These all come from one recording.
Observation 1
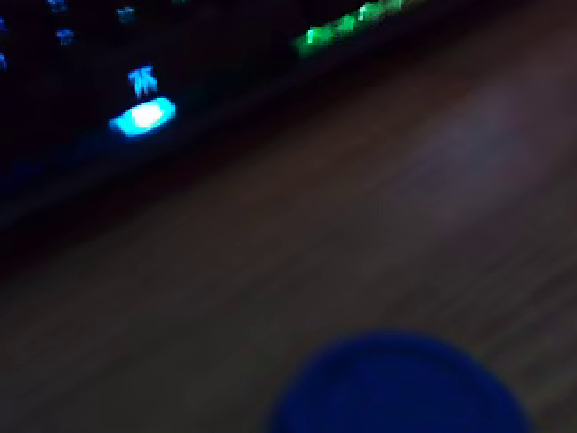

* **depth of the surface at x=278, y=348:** 176 mm
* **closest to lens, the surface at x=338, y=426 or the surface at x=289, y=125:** the surface at x=338, y=426
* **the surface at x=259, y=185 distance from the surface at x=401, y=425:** 131 mm
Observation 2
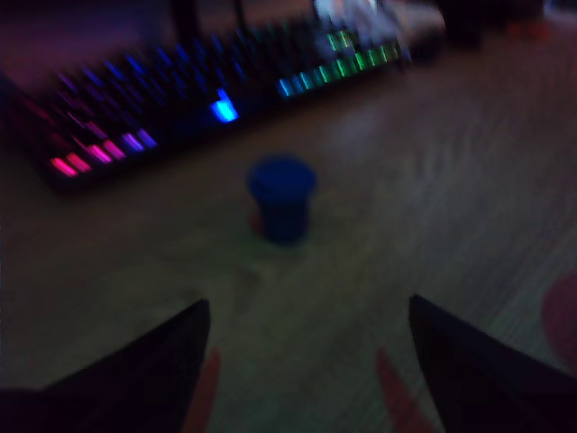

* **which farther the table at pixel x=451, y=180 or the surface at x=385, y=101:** the surface at x=385, y=101
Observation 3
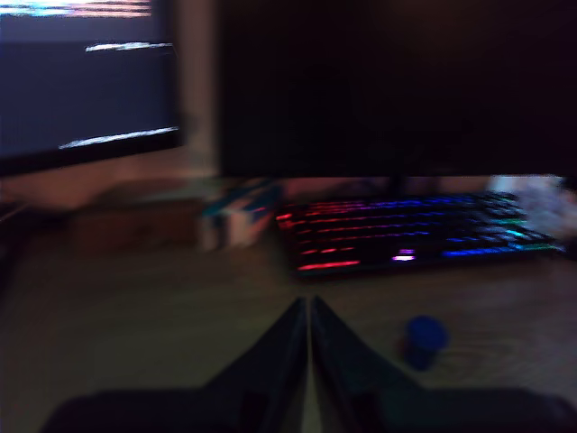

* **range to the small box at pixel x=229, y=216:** 491 mm
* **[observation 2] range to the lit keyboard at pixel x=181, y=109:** 306 mm
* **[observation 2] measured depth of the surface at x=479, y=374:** 85 mm
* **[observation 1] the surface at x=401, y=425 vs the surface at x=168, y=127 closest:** the surface at x=401, y=425
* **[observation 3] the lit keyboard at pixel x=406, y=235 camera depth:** 501 mm
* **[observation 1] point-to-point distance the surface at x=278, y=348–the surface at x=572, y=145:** 114 mm
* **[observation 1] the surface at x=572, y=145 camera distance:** 233 mm
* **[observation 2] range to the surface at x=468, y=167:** 286 mm
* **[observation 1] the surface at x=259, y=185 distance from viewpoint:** 229 mm
